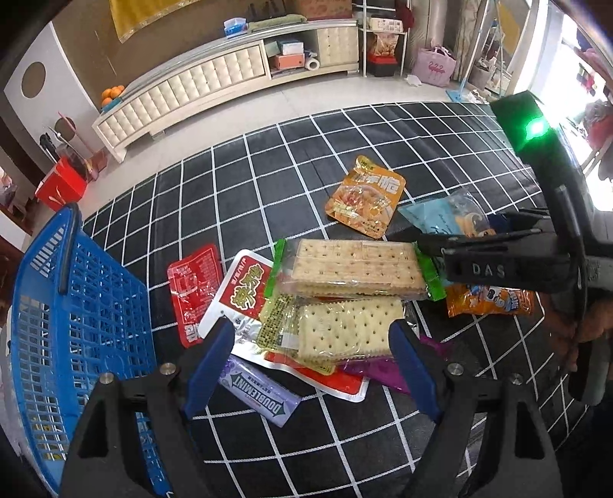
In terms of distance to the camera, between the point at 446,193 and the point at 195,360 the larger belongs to the point at 446,193.
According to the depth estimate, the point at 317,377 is 16.2 centimetres from the camera.
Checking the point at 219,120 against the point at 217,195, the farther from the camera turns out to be the point at 219,120.
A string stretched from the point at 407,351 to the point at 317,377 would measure 9.7 centimetres.
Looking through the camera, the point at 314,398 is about 16.3 centimetres away.
